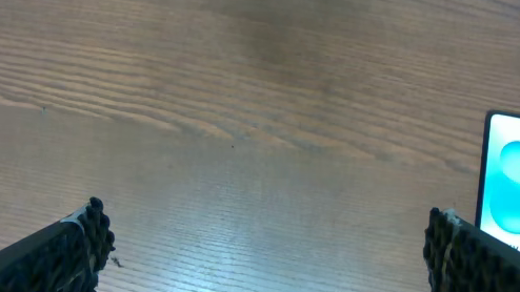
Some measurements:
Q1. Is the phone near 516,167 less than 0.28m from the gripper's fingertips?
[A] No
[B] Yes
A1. A

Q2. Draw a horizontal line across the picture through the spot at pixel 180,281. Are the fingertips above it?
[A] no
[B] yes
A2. B

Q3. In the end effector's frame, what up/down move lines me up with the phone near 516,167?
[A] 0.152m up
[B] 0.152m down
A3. B

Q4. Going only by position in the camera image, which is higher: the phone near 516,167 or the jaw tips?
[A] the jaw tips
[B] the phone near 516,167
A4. B

